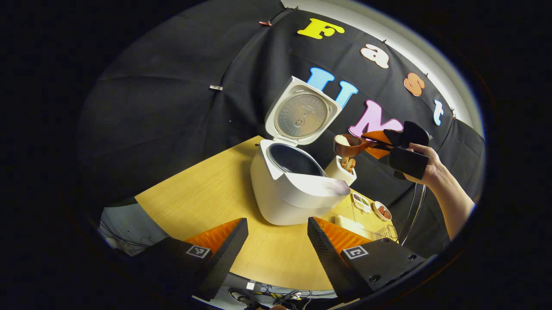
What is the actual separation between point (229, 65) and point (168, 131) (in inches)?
23.30

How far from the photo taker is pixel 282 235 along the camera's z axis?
32.8cm

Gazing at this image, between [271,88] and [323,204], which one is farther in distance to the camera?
[271,88]

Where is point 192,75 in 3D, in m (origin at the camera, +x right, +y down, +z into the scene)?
(-0.447, -0.501, 0.501)

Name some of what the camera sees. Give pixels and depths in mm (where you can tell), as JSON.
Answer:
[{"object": "wooden spoon", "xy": [348, 145]}, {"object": "wooden table", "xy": [202, 198], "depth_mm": 324}, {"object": "white rice cooker", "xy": [297, 189], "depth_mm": 262}, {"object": "wire basket", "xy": [386, 232]}]

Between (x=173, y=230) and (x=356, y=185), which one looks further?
(x=356, y=185)

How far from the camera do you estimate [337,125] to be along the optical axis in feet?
2.487

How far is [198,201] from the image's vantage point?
309mm

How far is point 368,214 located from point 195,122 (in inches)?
47.56

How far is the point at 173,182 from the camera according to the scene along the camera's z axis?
0.310 m

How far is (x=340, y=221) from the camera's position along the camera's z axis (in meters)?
0.426

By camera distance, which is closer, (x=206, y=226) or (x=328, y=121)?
(x=206, y=226)

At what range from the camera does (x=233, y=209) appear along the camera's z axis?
0.344m

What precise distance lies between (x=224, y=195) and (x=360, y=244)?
0.374 m

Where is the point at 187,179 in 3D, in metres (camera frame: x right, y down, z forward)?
(-0.268, 0.073, 0.349)

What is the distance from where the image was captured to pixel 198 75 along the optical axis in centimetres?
52.9

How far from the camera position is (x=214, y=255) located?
0.066m

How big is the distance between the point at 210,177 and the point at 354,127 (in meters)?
0.819
